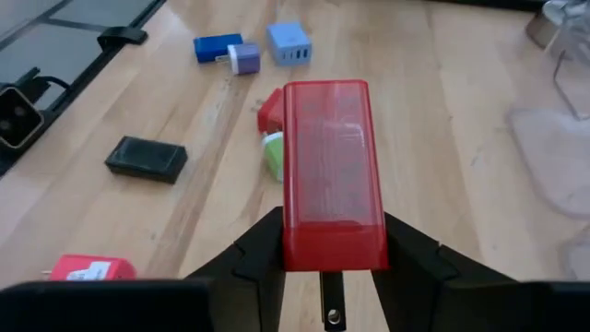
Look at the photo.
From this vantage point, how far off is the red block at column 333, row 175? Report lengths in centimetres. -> 7.8 centimetres.
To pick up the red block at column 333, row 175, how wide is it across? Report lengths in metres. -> 0.025 metres.
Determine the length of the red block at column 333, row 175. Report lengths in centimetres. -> 5.2 centimetres.
